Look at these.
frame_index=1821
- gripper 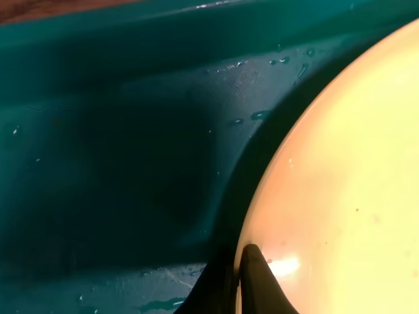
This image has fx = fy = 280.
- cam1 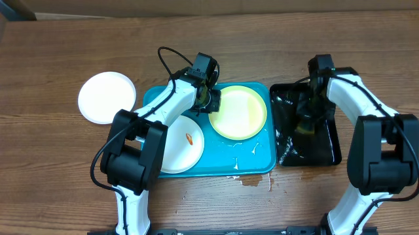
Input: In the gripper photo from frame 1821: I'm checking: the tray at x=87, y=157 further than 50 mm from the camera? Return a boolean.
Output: true
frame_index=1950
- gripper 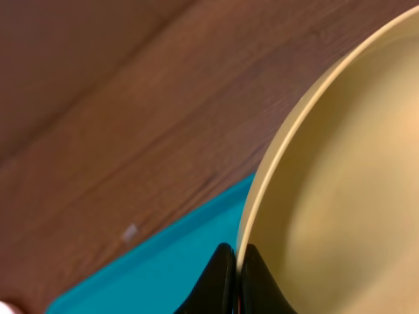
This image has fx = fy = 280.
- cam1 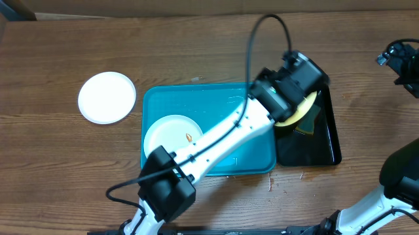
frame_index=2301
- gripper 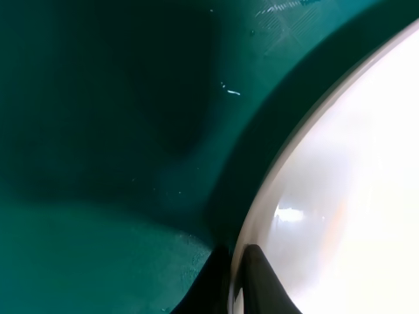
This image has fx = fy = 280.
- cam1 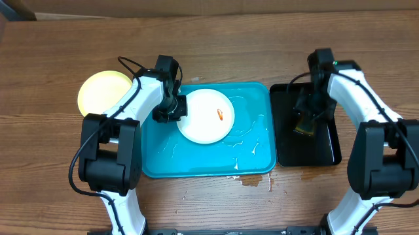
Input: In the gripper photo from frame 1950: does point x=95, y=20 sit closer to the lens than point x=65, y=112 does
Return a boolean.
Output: true
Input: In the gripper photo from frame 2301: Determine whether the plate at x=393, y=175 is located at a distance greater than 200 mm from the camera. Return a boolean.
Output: false
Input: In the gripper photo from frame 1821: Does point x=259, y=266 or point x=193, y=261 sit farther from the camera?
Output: It would be point x=193, y=261.
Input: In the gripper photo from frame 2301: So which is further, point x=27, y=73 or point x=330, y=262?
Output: Point x=330, y=262 is further.
